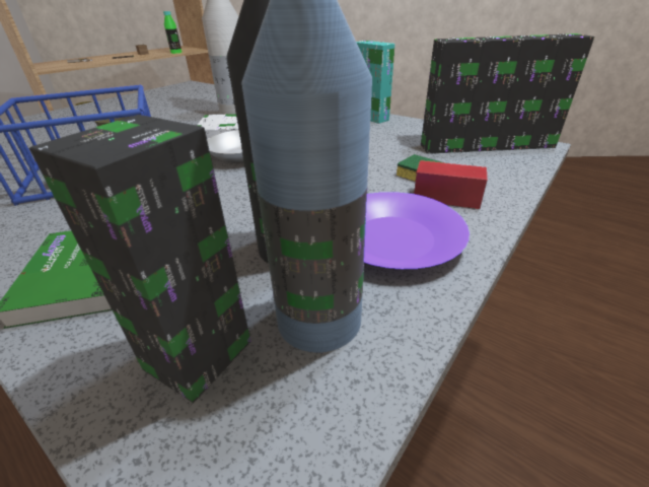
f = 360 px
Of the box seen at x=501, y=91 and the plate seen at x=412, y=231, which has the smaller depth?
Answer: the plate
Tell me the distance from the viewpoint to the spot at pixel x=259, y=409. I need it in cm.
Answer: 29.9 centimetres
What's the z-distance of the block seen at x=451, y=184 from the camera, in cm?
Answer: 54.5 centimetres
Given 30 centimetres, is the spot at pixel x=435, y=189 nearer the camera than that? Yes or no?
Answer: no
